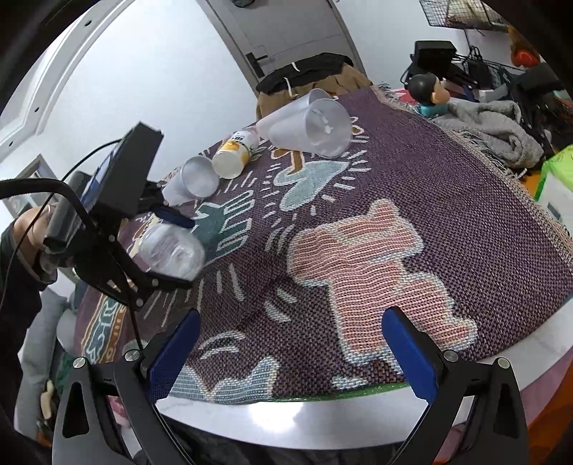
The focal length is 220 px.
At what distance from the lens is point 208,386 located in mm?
148

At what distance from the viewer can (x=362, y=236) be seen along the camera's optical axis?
17.9cm

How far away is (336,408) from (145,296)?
187 mm

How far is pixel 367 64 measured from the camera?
3.777 feet

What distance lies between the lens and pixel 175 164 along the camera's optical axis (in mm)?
1792

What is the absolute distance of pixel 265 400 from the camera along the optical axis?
127 millimetres

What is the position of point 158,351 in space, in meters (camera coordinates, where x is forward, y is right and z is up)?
(0.068, -0.051, -0.041)

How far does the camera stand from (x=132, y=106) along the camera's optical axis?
1.290 m

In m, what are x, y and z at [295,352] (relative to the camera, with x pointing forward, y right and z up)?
(0.143, 0.004, -0.076)

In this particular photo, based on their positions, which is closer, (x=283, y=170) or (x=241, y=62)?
(x=283, y=170)

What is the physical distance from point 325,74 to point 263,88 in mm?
320

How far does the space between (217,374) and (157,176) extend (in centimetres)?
226.9

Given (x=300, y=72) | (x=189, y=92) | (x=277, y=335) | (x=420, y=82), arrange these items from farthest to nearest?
1. (x=189, y=92)
2. (x=300, y=72)
3. (x=420, y=82)
4. (x=277, y=335)

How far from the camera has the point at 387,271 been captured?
0.152m

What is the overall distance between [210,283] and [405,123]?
0.365 metres

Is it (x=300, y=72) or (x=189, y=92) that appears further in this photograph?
(x=189, y=92)

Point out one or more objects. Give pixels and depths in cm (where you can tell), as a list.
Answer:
- grey towel (494, 132)
- round white table (559, 343)
- printed cup (235, 154): 36.9 cm
- purple patterned cloth (448, 186): 17.0 cm

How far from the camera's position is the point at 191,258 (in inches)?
9.41
